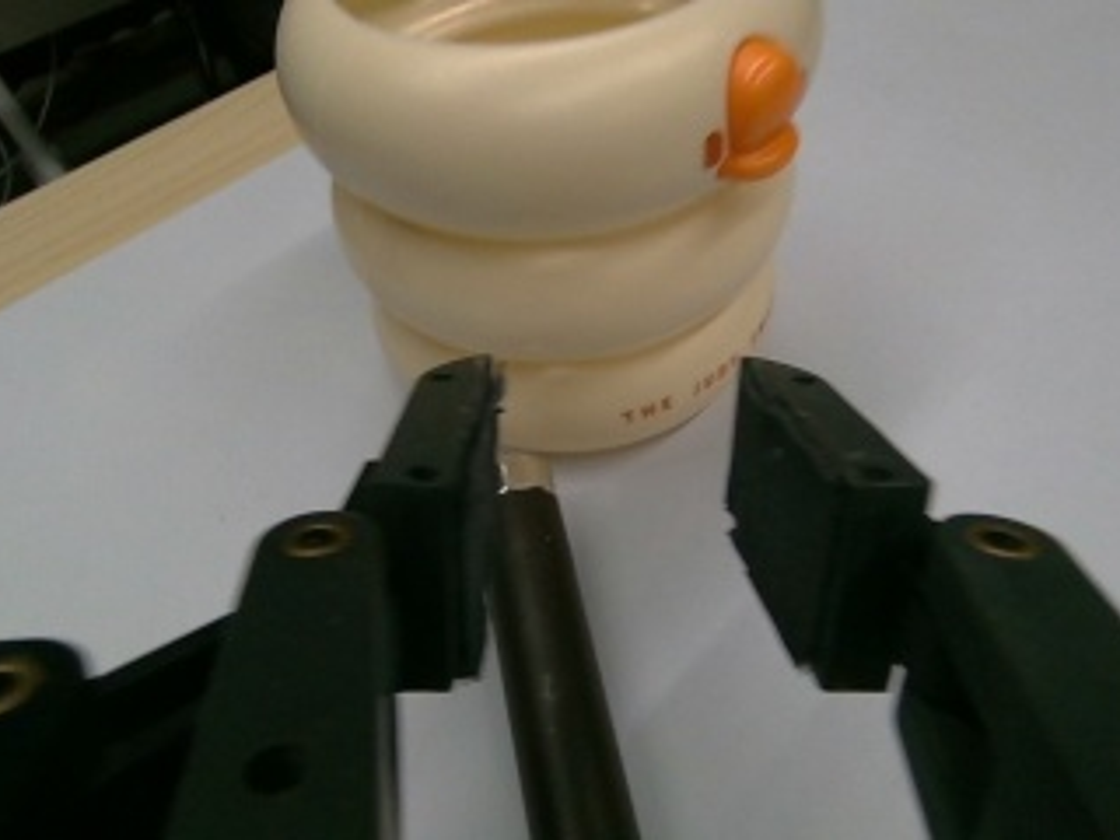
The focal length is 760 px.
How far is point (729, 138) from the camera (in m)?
0.120
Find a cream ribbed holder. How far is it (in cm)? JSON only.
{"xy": [551, 138], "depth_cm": 11.5}
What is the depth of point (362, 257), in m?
0.153
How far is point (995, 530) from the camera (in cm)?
7.5
